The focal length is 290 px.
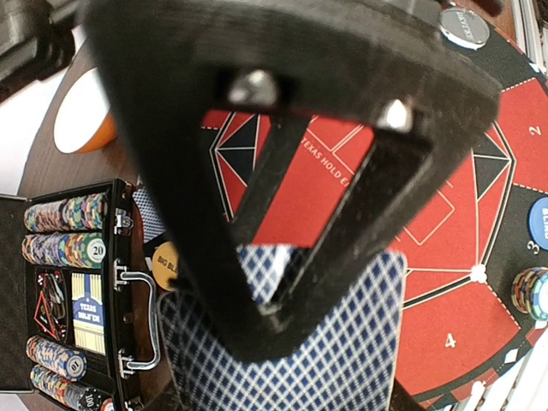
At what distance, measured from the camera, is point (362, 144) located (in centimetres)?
24.3

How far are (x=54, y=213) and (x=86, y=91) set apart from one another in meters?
0.162

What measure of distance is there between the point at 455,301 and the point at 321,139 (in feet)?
0.605

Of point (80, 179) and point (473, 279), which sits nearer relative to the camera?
point (473, 279)

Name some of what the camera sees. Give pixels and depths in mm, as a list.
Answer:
- deck (342, 360): 56 mm

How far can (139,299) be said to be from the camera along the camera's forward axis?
0.274 meters

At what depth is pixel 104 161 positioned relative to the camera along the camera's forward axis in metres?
0.318

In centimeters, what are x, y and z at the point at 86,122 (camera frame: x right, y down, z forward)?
(-22.7, -10.6, 26.8)

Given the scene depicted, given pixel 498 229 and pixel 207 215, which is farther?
pixel 498 229

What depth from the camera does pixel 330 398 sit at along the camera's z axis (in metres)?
0.056

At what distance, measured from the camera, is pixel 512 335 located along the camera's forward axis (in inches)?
7.19

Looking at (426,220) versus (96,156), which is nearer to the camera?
(426,220)

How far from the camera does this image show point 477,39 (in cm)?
22.3

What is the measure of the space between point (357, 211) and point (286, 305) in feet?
0.086

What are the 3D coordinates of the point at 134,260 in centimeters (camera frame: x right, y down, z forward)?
(-16.0, 5.1, 28.2)

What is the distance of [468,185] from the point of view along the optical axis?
8.45 inches

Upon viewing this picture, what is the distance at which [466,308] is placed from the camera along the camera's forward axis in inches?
7.85

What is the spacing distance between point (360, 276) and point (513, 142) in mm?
264
